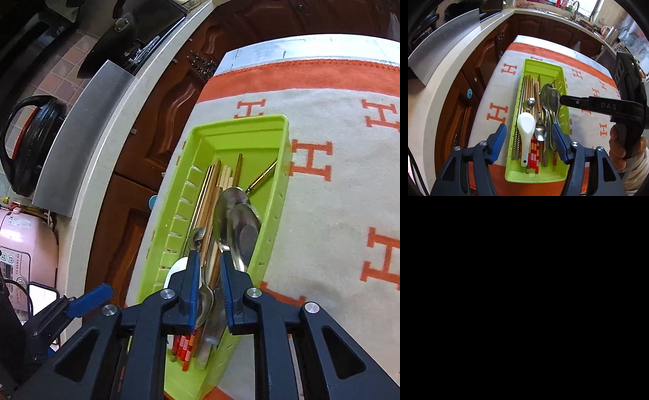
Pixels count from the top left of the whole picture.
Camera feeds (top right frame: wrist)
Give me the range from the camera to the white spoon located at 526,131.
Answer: 178 millimeters.
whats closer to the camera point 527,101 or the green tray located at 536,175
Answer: The green tray located at 536,175, by the look of it.
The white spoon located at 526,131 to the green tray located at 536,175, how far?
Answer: Around 106 millimeters, point to point.
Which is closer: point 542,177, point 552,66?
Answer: Point 542,177 is closer to the camera.
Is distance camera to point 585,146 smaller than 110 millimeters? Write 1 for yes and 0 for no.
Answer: 0
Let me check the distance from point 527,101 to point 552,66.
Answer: Straight line: 134 millimeters.
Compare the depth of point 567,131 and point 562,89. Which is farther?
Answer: I'd go with point 562,89.
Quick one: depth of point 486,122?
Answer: Its depth is about 198 millimeters.
